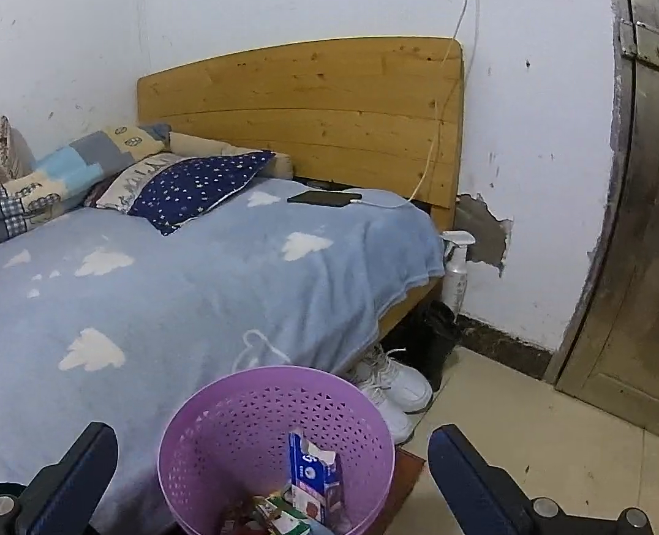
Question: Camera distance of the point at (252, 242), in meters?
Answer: Looks like 0.670 meters.

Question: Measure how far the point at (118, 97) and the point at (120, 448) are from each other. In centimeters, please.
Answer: approx 152.5 centimeters

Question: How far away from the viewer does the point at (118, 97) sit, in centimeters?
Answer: Approximately 130.4 centimeters.

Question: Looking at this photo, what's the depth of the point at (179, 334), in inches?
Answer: Maybe 17.2 inches.

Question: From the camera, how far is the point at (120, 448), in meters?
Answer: I'd say 0.297 meters.

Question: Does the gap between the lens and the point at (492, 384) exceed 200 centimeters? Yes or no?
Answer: No

